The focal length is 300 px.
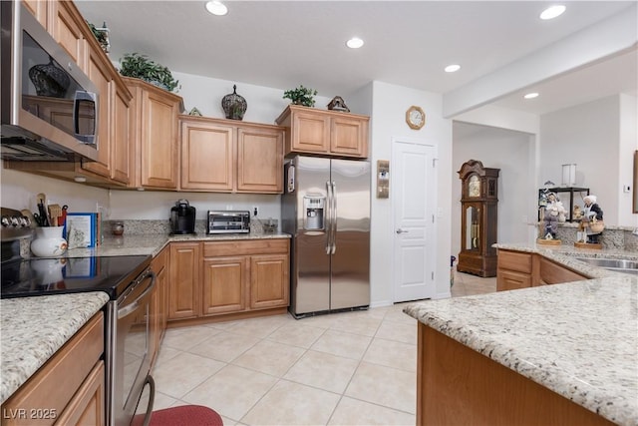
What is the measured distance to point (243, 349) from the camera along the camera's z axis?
2496 mm

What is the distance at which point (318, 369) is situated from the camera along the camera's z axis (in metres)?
2.20

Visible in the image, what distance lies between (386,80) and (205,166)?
2.30 meters

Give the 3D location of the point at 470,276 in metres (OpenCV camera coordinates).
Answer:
(2.71, 1.14, 5.38)

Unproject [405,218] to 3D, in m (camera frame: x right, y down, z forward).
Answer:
(1.09, 0.08, 3.79)

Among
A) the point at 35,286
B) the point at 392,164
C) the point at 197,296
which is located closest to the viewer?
the point at 35,286

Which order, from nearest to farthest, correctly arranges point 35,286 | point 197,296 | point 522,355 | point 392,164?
point 522,355
point 35,286
point 197,296
point 392,164

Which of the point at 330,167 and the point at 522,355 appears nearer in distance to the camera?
the point at 522,355

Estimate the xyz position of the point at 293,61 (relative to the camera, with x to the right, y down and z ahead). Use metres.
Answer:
(-0.26, -1.56, 3.09)

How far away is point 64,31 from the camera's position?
1.45m

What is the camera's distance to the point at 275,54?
296 centimetres

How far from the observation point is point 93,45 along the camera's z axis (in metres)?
1.73

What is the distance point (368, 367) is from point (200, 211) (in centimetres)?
245

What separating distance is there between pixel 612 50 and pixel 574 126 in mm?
2683

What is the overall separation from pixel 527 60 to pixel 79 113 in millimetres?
3626

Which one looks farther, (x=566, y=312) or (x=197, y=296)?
(x=197, y=296)

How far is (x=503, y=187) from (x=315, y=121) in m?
4.05

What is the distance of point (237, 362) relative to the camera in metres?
2.28

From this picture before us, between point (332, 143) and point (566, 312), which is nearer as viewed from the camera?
point (566, 312)

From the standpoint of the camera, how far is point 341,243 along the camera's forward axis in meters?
3.35

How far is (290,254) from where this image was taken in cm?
330

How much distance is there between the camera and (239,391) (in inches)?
75.9

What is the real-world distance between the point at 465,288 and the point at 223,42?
449 centimetres
